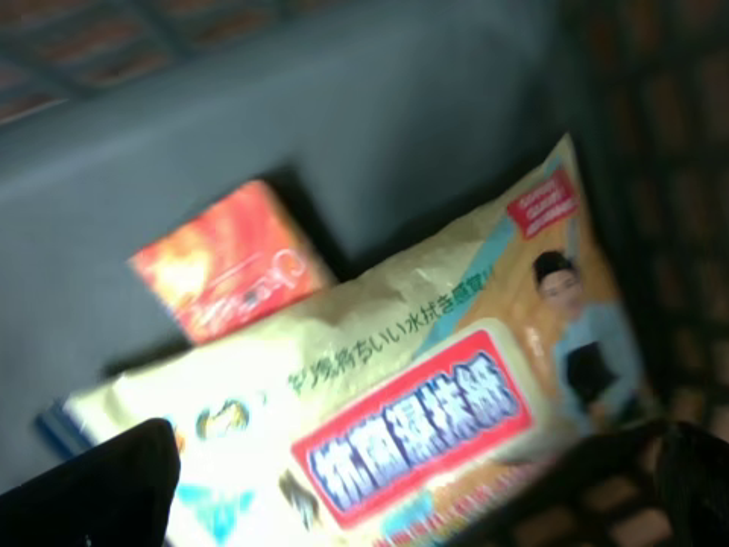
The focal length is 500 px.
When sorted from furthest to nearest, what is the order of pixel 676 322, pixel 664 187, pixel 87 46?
1. pixel 676 322
2. pixel 664 187
3. pixel 87 46

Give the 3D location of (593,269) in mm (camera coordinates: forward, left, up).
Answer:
(189, -92, 2)

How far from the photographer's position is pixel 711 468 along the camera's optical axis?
0.241 ft

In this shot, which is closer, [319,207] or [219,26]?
[219,26]

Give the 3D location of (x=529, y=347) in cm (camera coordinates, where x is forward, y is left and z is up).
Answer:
(18.4, -6.3, -2.8)

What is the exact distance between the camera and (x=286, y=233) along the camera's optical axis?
0.616 ft

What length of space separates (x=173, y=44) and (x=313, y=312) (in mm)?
100

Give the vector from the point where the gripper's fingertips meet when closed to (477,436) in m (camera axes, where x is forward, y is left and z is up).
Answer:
(0.089, -0.035, -0.028)

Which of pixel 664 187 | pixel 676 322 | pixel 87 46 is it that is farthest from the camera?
pixel 676 322

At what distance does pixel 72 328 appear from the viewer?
0.20m

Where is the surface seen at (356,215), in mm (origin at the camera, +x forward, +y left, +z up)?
(203, 3, 24)

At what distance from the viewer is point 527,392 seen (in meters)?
0.18

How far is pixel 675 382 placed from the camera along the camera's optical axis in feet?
0.69

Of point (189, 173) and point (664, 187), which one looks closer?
point (664, 187)

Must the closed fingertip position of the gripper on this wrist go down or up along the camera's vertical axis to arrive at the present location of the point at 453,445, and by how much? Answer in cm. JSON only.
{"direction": "down", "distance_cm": 3.1}

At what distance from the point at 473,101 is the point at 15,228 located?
18.4 cm

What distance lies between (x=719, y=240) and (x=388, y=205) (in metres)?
0.12

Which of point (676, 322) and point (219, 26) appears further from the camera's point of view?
point (676, 322)

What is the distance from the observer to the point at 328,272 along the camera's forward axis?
0.20 m

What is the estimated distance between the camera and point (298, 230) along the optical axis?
0.19 metres

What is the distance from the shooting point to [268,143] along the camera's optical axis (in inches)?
7.77

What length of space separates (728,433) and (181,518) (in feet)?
0.70

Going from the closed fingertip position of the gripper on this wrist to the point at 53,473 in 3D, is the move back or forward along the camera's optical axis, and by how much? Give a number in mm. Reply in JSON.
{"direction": "back", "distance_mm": 18}

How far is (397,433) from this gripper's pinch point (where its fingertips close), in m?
0.09

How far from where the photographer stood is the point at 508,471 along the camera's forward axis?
18.8 centimetres

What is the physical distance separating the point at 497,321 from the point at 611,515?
3.99 inches

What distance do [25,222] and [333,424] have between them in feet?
0.46
